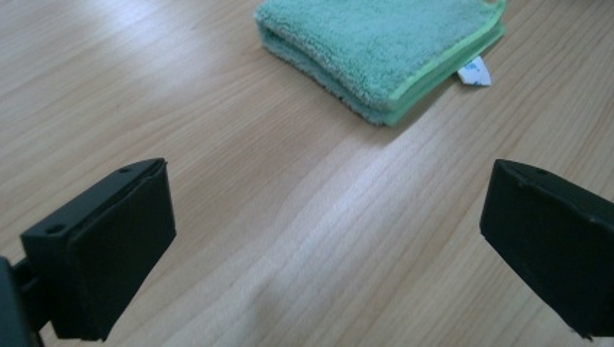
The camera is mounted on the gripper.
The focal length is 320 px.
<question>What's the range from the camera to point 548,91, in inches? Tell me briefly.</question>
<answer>The z-distance from the camera to point 548,91 is 7.5in.</answer>
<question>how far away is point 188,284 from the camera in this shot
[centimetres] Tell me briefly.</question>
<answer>Point 188,284 appears at a camera distance of 15.0cm.</answer>
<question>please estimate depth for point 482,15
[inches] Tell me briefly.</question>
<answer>The depth of point 482,15 is 8.2in.</answer>
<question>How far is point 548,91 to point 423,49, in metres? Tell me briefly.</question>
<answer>The actual distance between point 548,91 and point 423,49 is close to 0.082m.</answer>
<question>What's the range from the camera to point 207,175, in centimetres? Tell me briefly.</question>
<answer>The camera sees point 207,175 at a depth of 17.9cm.</answer>
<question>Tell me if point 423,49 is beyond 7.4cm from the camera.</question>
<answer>Yes</answer>
